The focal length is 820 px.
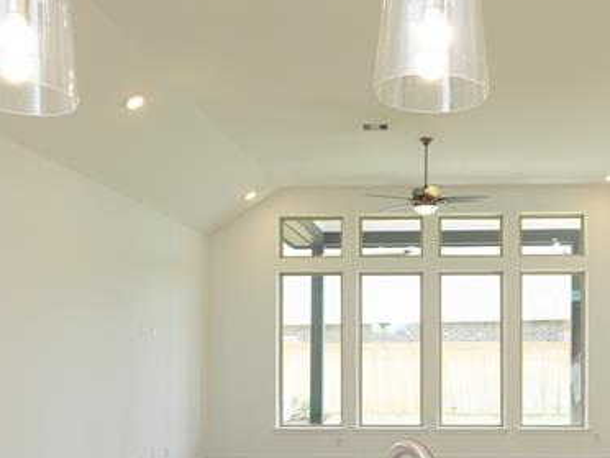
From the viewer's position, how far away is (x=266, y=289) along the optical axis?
9.42 meters

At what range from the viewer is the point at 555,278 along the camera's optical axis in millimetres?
8971

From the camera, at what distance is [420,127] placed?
6797 millimetres

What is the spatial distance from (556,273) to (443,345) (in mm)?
1514

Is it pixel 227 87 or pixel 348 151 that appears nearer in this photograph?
pixel 227 87

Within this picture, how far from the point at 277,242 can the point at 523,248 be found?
9.12ft

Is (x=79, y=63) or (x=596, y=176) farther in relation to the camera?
(x=596, y=176)

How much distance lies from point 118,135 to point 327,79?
1.56 meters

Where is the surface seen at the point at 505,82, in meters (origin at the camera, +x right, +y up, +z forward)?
(1.39, 0.99, 5.68)

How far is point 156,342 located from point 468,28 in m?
6.93

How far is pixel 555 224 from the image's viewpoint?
9053 millimetres

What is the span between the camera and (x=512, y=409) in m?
8.78

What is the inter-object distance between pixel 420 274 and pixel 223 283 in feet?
7.29

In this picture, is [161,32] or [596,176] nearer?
[161,32]

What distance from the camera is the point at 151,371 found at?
7741mm

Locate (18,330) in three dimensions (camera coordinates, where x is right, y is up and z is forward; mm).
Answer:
(-1779, -674, 5501)

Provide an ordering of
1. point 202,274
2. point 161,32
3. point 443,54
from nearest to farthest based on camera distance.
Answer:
point 443,54, point 161,32, point 202,274

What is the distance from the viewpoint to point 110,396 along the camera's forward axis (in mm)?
6806

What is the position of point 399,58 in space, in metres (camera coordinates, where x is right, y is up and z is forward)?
(0.15, 0.25, 1.29)

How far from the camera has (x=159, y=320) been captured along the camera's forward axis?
799 cm

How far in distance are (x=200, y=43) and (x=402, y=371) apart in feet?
16.6

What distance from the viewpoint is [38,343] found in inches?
225

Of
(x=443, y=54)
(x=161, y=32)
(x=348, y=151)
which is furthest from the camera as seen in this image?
(x=348, y=151)
